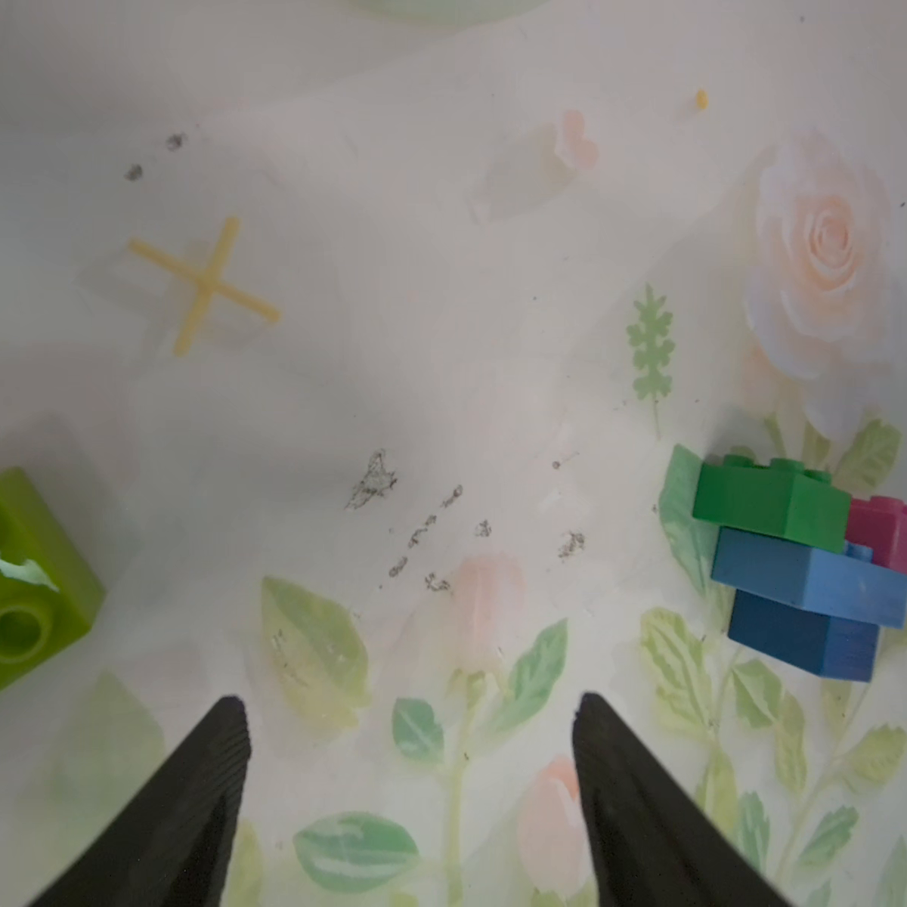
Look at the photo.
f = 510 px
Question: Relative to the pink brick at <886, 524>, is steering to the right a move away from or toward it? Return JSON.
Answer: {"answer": "toward"}

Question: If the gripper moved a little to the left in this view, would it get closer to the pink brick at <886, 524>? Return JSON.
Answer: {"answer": "no"}

